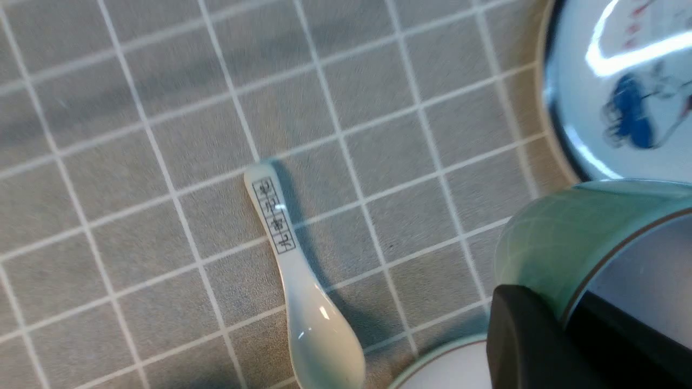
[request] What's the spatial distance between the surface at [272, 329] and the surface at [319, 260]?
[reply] 0.05 m or so.
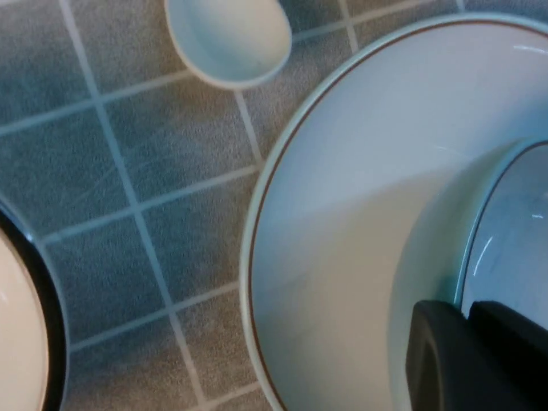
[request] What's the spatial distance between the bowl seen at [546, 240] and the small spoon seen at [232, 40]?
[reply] 0.14 m or so.
